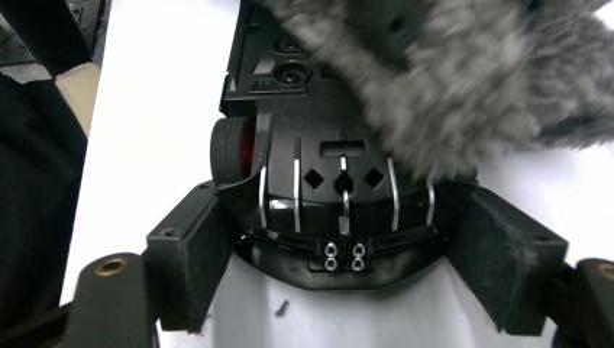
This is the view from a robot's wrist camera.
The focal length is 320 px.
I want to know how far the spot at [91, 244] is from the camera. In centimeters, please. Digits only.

10.7

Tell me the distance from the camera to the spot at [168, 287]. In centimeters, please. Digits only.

6.4

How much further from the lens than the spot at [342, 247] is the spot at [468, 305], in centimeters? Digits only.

2.2

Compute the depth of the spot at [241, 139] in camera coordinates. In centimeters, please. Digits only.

8.1

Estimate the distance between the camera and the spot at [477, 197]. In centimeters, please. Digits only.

7.7

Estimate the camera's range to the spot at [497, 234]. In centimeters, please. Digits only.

6.9

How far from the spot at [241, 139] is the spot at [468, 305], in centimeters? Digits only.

8.5

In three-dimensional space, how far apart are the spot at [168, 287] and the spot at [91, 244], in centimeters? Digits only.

6.3

